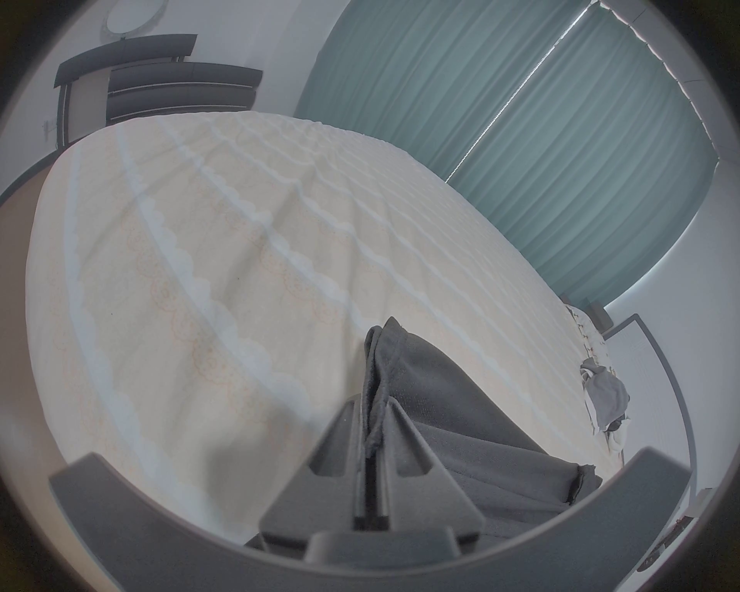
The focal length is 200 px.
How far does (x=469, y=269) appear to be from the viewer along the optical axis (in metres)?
0.330

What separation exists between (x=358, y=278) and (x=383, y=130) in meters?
1.737

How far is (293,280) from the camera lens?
0.143 m

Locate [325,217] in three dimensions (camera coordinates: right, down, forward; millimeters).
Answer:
(-47, -85, 205)

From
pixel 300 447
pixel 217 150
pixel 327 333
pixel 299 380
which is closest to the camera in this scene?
pixel 300 447

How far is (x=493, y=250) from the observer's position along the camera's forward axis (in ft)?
1.814

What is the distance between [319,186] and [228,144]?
0.152 metres

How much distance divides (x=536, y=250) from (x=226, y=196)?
1789mm

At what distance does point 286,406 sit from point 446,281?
233 mm

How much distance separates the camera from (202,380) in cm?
7.9

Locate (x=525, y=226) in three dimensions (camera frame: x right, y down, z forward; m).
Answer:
(1.151, -0.514, 1.192)

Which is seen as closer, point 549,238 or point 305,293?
point 305,293

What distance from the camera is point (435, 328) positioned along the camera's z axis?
0.622 ft

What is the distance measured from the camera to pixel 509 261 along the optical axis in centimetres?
61.7

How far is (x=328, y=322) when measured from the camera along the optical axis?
13.8 cm

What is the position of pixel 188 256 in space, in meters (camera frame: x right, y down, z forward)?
(-0.122, -0.027, 0.105)

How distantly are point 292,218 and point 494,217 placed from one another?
1.581 meters

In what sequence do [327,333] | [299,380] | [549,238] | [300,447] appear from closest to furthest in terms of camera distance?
[300,447]
[299,380]
[327,333]
[549,238]

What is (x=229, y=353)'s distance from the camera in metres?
0.094

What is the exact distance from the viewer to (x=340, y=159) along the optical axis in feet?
1.152

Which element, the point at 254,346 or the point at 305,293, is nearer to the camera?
the point at 254,346

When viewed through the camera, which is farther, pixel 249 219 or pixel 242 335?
pixel 249 219

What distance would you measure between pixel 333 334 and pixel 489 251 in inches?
21.29
